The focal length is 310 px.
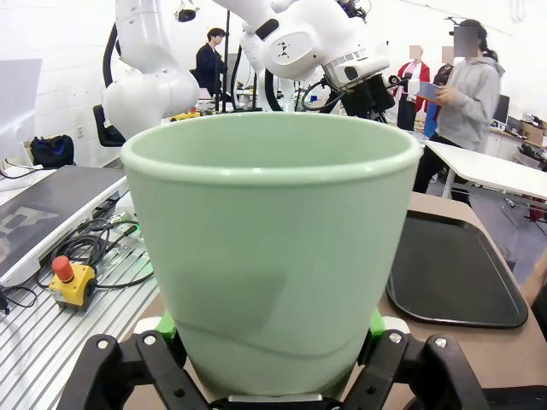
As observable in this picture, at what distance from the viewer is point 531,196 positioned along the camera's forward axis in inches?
39.71

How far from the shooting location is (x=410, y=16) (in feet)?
10.275

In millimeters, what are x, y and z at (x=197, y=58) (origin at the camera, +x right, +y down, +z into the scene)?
(-1009, -2004, 3593)

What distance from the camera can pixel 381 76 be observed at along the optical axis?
0.470 m

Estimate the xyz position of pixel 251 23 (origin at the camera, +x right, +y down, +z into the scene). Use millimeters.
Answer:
(-49, -407, 578)

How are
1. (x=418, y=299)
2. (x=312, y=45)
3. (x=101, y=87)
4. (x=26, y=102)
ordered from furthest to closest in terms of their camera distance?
(x=101, y=87)
(x=26, y=102)
(x=312, y=45)
(x=418, y=299)

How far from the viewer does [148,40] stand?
0.566 m

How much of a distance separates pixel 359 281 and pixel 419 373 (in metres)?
0.051

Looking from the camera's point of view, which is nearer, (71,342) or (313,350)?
(313,350)

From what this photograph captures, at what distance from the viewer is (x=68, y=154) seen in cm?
205.2

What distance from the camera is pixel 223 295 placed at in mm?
68

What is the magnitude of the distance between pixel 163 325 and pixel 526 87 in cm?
474.4

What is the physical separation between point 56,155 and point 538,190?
304.0 cm

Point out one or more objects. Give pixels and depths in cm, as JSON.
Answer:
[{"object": "tumbler", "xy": [269, 248], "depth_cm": 6.0}]

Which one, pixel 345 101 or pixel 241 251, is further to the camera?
pixel 345 101

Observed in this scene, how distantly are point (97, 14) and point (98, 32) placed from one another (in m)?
0.188

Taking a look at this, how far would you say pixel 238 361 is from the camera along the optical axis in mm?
81

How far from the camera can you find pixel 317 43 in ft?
1.540
